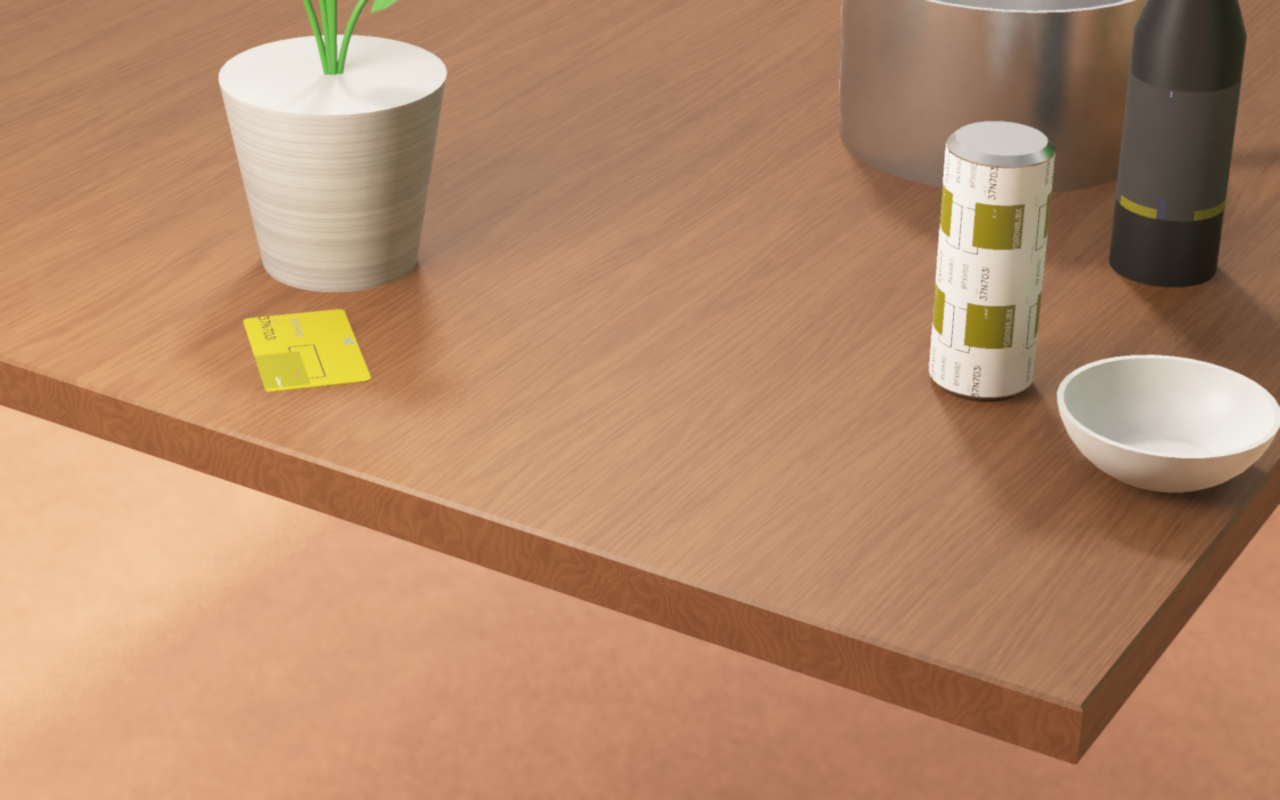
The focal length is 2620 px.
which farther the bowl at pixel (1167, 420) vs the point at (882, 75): The point at (882, 75)
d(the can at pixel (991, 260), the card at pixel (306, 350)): 0.36 meters
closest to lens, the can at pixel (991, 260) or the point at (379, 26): The can at pixel (991, 260)
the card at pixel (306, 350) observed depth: 1.36 meters
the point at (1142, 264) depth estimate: 1.45 meters
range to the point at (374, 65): 1.43 meters
